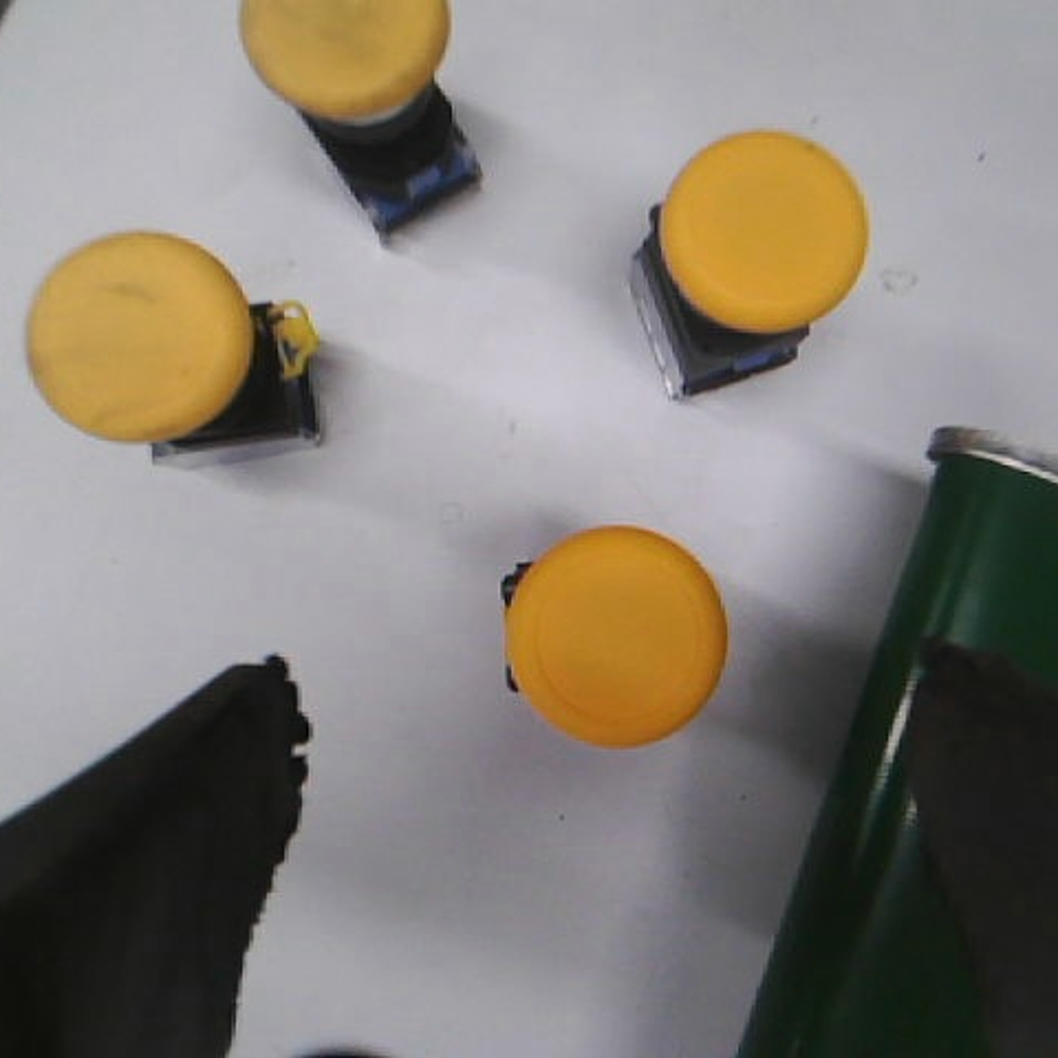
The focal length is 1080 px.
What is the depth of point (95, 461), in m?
0.258
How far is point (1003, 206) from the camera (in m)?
0.279
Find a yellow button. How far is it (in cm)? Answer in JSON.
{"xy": [765, 210], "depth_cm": 19.7}
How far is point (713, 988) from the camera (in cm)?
25.4
